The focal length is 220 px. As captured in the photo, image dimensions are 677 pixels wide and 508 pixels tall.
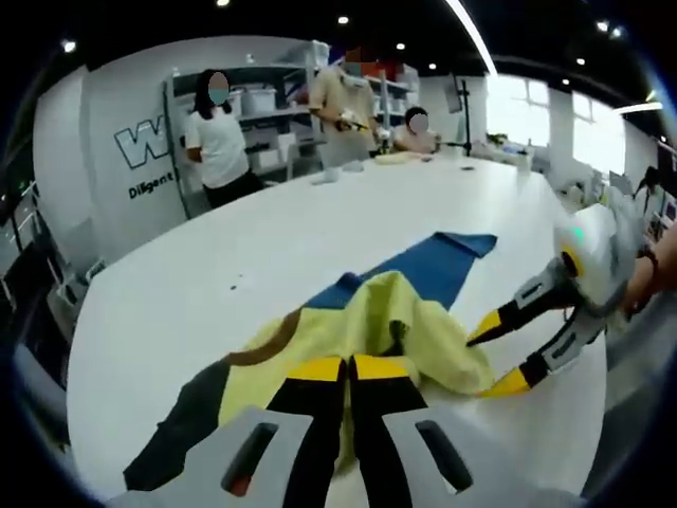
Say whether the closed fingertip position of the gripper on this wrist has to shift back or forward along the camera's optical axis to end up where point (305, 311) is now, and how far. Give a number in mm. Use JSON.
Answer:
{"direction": "forward", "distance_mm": 146}

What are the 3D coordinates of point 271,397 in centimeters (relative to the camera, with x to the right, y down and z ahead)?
(-7.2, 14.3, 18.2)

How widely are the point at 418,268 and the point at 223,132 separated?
1.435 metres

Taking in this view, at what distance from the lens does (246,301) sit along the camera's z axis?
32.2cm

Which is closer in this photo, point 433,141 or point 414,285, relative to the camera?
point 414,285

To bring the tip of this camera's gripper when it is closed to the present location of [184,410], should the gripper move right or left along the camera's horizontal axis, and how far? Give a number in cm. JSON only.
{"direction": "left", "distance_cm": 17.3}

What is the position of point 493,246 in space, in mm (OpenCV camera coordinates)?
(303, -15, 381)

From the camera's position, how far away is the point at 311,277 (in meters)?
0.361

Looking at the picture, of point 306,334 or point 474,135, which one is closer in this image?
point 306,334

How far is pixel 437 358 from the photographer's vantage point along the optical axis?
181 mm

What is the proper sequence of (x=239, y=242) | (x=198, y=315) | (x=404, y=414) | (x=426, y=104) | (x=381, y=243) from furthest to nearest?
(x=426, y=104)
(x=239, y=242)
(x=381, y=243)
(x=198, y=315)
(x=404, y=414)

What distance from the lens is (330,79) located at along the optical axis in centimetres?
111.4

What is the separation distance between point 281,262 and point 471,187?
75.6 cm

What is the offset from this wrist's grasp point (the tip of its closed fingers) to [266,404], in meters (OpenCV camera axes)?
(-0.073, 0.098, 0.050)

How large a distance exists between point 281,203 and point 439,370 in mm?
690

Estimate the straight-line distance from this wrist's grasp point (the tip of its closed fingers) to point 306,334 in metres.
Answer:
0.141

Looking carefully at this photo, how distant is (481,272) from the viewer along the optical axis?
32.6cm

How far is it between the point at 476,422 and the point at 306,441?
0.195 m

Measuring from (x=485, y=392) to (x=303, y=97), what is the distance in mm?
2948

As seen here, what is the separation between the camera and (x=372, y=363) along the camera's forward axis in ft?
0.303

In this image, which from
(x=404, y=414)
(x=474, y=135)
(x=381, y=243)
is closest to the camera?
(x=404, y=414)

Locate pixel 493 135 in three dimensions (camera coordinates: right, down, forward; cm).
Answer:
(248.9, -195.0, 273.3)

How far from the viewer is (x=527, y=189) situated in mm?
752

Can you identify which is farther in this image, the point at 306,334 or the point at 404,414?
the point at 306,334

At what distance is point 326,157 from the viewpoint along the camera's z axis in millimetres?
1243

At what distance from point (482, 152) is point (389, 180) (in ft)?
8.393

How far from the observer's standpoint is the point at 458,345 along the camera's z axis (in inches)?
7.58
